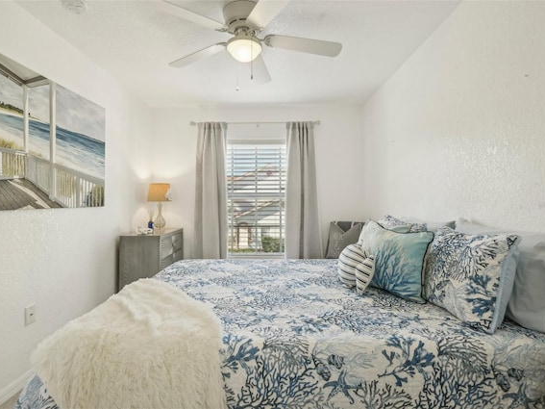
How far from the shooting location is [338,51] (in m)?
2.03

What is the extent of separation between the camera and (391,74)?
301cm

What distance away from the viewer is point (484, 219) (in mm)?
1754

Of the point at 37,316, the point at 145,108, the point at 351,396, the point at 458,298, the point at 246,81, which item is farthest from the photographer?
the point at 145,108

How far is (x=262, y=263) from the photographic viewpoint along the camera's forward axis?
2544mm

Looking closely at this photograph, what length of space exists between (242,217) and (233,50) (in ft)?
7.80

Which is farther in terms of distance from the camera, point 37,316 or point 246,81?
point 246,81

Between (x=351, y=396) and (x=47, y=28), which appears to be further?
(x=47, y=28)

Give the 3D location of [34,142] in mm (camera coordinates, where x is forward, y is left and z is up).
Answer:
(2000, 1647, 426)

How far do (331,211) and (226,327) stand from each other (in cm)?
291

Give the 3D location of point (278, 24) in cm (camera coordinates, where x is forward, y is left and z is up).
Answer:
(213, -4, 129)

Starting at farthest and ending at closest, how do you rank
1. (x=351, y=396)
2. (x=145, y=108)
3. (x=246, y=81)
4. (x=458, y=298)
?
(x=145, y=108) → (x=246, y=81) → (x=458, y=298) → (x=351, y=396)

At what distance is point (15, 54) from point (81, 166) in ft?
2.97

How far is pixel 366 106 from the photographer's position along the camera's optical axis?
3.82 meters

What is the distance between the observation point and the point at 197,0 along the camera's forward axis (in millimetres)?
1854

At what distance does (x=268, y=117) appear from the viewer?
3.95 m

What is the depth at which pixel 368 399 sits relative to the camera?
108 cm

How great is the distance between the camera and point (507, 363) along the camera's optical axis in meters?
1.10

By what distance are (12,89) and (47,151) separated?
0.45 metres

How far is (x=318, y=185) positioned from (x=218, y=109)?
167cm

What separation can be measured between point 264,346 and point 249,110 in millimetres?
3372

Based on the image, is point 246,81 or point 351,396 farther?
point 246,81

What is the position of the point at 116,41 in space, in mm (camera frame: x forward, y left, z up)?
(2328, 1243, 1296)
